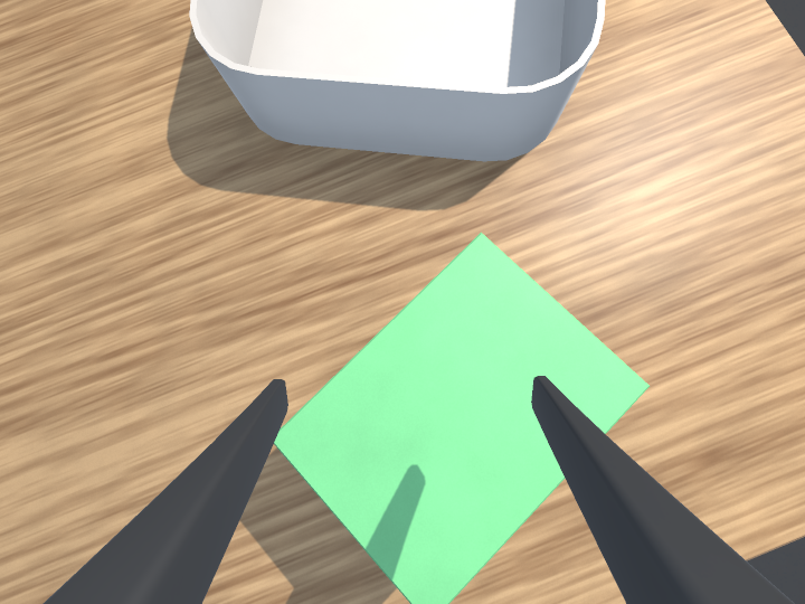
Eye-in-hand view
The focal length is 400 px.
Prompt: What distance is the box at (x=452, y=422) from the robot's fingertips? Answer in a sentence.
Response: I'd put it at 2.3 inches.

Prompt: What distance is the point at (x=804, y=511) from the robot's fingertips? Answer in a sentence.
Response: I'd put it at 10.1 inches.

Prompt: What distance is the point at (x=28, y=40) from the robot's fingertips? Answer in a sentence.
Response: I'd put it at 16.2 inches.

Prompt: What distance is the point at (x=551, y=290) from the robot's fingertips? Answer in a sentence.
Response: I'd put it at 6.3 inches.

